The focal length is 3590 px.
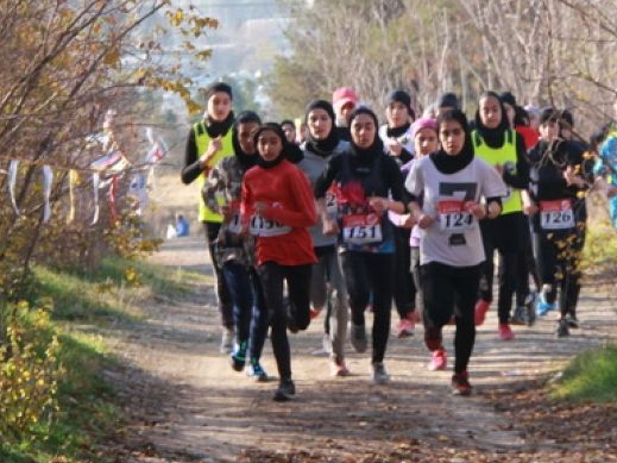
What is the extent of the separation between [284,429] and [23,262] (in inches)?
235

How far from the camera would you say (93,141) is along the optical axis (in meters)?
30.7

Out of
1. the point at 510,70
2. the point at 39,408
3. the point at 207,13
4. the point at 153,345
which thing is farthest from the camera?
the point at 510,70

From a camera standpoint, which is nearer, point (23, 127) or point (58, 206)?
point (23, 127)

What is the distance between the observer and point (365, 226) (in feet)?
85.2

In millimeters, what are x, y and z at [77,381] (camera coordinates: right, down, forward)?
(-1584, 1029, 24740)

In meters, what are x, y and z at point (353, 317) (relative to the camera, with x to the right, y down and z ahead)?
(0.35, 0.66, 27.62)

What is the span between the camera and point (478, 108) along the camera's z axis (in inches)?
1169

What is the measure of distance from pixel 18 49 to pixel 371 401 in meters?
3.58

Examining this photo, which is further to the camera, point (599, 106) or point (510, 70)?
point (510, 70)

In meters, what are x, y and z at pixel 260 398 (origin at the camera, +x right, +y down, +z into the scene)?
(-0.33, 1.16, 25.04)

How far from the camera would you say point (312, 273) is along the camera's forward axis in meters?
26.5

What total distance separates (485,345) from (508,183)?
7.36ft

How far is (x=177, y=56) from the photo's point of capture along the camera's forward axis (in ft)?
79.1

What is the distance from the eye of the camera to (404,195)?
25.0 meters

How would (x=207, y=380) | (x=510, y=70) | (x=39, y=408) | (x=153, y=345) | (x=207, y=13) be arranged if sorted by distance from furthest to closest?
(x=510, y=70) > (x=153, y=345) > (x=207, y=380) > (x=207, y=13) > (x=39, y=408)

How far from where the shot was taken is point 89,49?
79.9 feet

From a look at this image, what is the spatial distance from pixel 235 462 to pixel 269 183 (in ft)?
12.8

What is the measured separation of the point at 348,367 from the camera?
28.4m

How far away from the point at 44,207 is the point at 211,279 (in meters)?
33.3

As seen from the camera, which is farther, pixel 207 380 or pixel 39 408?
pixel 207 380

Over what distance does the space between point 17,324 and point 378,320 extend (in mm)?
2704

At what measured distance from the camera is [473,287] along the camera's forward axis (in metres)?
24.8
